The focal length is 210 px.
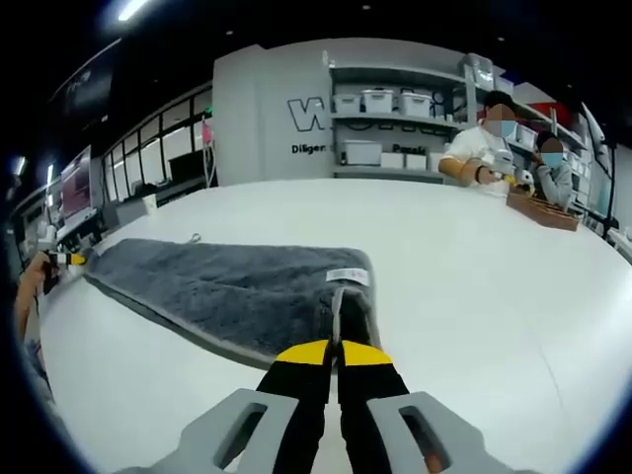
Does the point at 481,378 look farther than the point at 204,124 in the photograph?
No

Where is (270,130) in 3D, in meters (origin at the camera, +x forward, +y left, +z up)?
(2.397, 0.749, 1.525)

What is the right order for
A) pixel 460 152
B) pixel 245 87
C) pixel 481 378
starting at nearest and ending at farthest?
pixel 481 378 → pixel 460 152 → pixel 245 87

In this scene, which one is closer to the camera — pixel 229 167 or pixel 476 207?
pixel 476 207

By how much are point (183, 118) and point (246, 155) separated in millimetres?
2188

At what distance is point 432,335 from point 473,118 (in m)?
2.350

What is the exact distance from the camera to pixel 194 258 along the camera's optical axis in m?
0.305

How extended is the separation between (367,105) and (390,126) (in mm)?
707

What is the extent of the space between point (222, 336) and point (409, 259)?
0.261m

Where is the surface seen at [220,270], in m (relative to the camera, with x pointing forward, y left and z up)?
(0.270, 0.151, -0.035)

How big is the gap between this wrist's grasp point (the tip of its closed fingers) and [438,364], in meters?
0.093

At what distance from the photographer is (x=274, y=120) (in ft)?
7.673

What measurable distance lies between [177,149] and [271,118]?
2437 millimetres

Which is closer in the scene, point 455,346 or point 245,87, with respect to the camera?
point 455,346

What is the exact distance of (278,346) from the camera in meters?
0.152

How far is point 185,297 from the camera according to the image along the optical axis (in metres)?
0.199

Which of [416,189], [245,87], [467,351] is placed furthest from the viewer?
[245,87]

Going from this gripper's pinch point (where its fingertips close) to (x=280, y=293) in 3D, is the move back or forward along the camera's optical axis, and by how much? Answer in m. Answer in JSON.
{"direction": "forward", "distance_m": 0.075}

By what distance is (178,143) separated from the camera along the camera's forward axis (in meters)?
3.043

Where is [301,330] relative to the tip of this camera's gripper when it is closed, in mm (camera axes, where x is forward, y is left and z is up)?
(36, 32, -15)

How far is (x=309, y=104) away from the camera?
2.223m

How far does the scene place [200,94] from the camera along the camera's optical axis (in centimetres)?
258.7

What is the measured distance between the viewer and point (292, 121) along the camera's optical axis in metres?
2.344

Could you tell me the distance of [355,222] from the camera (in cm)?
43.5

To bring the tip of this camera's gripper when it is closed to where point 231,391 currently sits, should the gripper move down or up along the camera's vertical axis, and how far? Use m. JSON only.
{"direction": "down", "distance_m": 0.058}

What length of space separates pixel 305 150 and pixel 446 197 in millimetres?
2253

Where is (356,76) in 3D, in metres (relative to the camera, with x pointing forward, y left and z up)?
(1.765, -0.341, 1.909)
